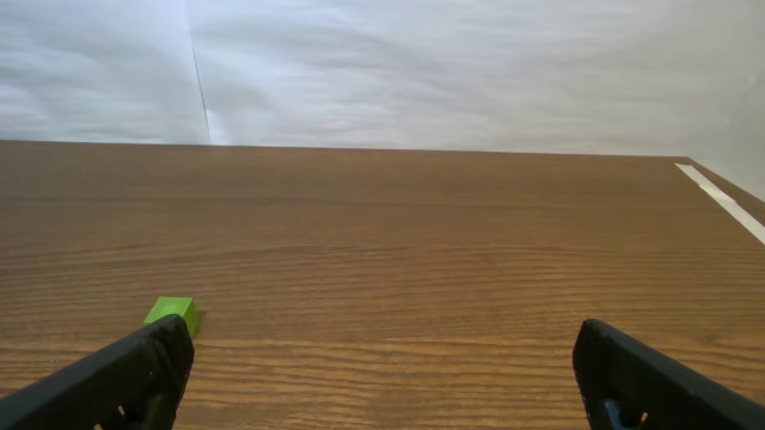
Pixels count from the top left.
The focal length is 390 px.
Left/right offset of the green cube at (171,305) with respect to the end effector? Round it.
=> It comes to 17 centimetres to the left.
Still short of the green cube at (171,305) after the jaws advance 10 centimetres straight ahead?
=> Yes.
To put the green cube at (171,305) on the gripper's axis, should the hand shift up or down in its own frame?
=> It's down.
